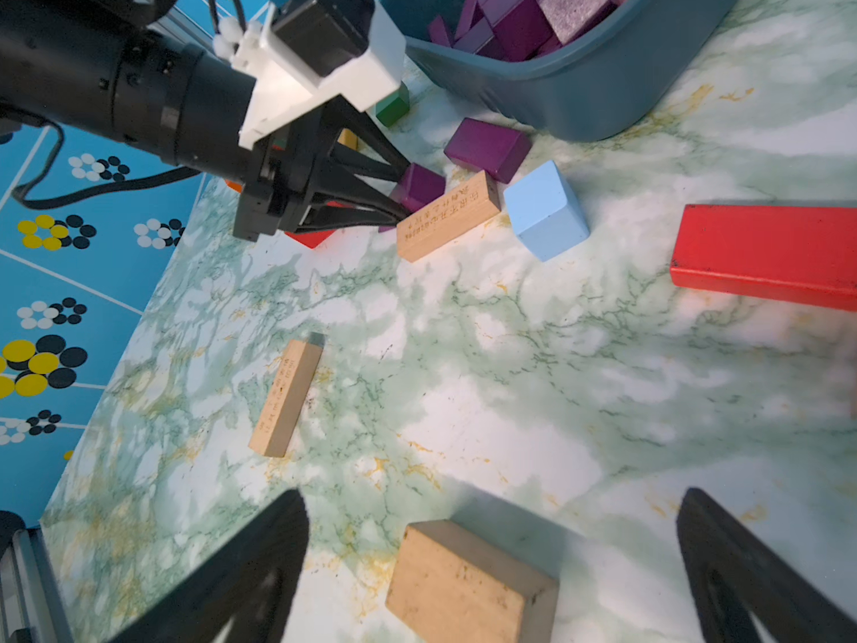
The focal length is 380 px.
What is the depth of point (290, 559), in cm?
8.4
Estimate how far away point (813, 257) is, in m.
0.130
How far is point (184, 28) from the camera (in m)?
0.611
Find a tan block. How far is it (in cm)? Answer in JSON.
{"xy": [466, 594], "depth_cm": 13.5}
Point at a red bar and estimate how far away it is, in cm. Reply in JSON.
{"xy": [801, 255], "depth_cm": 13.2}
